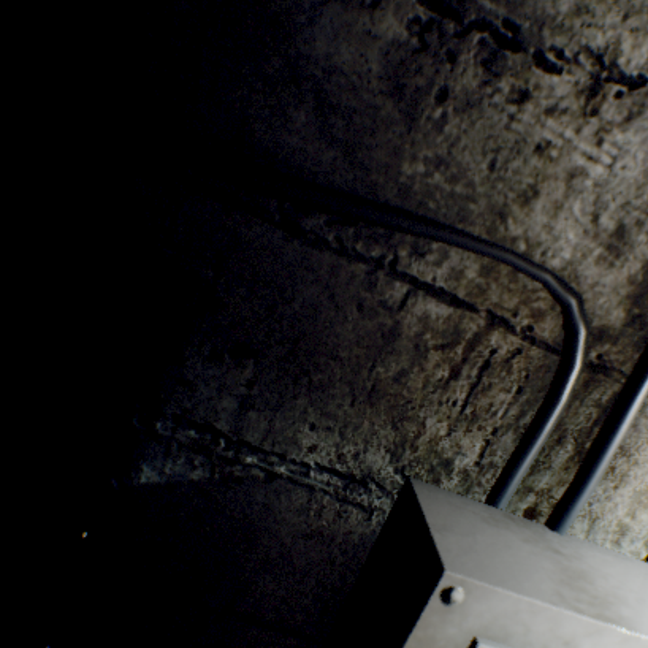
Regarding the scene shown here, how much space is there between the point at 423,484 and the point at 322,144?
1.69 ft

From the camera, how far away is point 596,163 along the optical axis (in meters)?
0.68

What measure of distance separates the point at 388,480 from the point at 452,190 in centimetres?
47

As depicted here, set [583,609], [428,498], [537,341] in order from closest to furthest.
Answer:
[583,609] < [428,498] < [537,341]

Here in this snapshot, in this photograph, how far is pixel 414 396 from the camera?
2.64ft

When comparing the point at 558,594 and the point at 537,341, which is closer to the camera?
the point at 558,594

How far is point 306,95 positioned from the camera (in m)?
0.69

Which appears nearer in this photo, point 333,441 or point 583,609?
point 583,609

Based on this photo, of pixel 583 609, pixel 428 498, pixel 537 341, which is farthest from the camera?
pixel 537 341

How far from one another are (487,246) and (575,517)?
1.55 feet

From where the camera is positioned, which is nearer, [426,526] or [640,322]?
[426,526]

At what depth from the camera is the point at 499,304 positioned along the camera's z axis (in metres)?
0.76

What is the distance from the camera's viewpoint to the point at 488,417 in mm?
813

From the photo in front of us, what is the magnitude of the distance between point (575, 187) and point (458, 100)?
0.20 meters

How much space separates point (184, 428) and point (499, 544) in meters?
0.51

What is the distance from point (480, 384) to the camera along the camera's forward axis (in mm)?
800

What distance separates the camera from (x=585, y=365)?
785 mm

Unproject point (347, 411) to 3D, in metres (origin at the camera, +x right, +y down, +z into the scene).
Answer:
(0.04, 0.14, 0.81)

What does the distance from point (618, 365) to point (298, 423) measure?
1.71 feet

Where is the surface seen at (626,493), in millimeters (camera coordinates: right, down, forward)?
(543, 304, 842)

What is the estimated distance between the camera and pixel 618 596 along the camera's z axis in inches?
25.5

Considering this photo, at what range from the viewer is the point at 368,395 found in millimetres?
803

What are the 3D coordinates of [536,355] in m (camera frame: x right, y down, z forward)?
(0.34, 0.05, 0.78)
